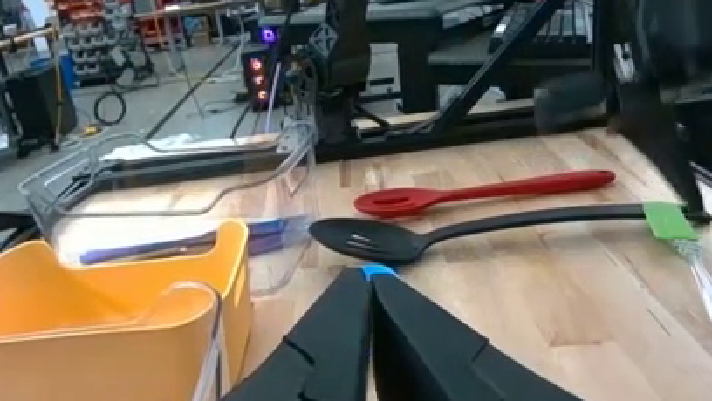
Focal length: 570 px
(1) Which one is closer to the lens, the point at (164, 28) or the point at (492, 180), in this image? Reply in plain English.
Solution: The point at (492, 180) is the nearer one.
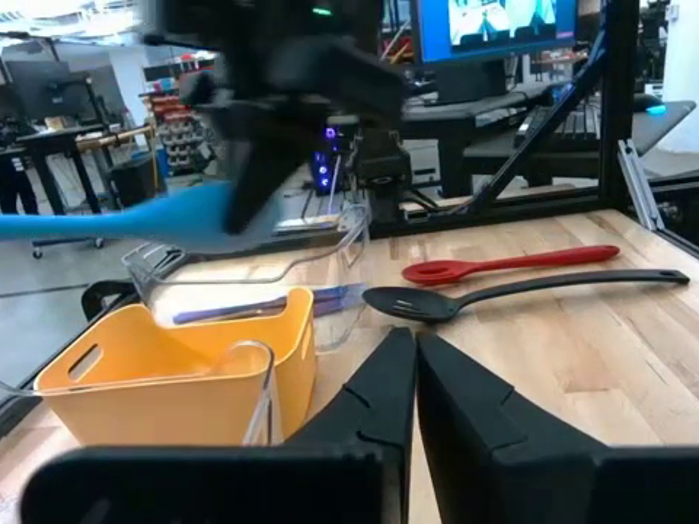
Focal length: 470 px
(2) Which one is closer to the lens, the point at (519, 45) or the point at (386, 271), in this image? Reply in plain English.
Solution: The point at (386, 271) is the nearer one.
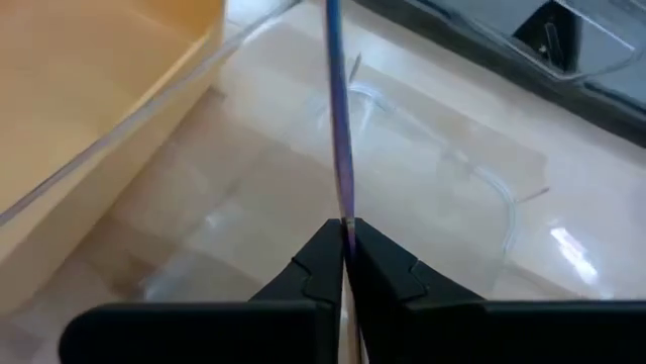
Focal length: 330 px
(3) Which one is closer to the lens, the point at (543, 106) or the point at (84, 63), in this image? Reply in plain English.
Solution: The point at (84, 63) is the nearer one.
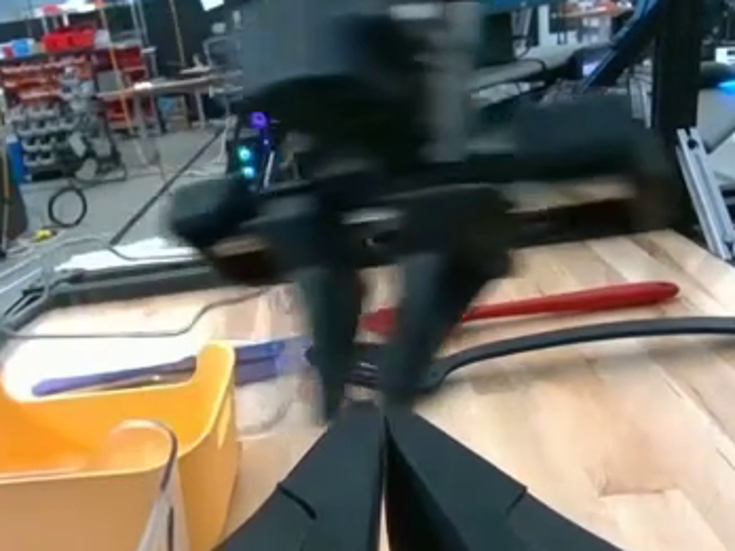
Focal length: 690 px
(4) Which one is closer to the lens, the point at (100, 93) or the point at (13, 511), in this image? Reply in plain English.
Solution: The point at (13, 511) is the nearer one.
